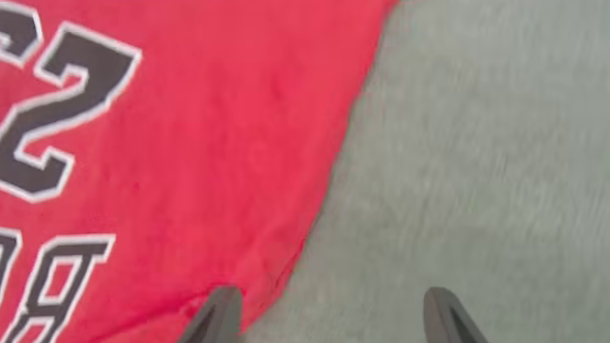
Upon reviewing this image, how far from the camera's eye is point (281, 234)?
196 mm

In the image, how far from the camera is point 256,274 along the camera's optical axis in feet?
0.628

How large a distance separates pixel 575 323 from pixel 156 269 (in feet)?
0.581

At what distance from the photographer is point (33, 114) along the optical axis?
0.216 meters

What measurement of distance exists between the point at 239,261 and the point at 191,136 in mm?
59

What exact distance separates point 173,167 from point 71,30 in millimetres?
84

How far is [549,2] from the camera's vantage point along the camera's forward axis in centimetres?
22.7

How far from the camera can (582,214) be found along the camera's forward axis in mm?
195

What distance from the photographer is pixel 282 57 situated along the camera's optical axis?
0.218 m

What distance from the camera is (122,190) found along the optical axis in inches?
8.06

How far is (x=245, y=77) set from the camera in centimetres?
21.6

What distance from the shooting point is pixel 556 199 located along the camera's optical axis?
19.8 centimetres

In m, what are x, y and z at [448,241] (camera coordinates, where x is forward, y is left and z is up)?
(0.197, -0.063, -0.030)

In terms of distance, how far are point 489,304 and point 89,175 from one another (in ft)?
0.591

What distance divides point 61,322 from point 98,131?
84 mm

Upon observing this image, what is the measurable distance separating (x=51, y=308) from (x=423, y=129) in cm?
17.9

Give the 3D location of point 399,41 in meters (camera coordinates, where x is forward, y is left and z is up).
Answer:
(0.227, -0.046, 0.061)

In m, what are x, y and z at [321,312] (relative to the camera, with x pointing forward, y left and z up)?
(0.197, -0.007, -0.061)
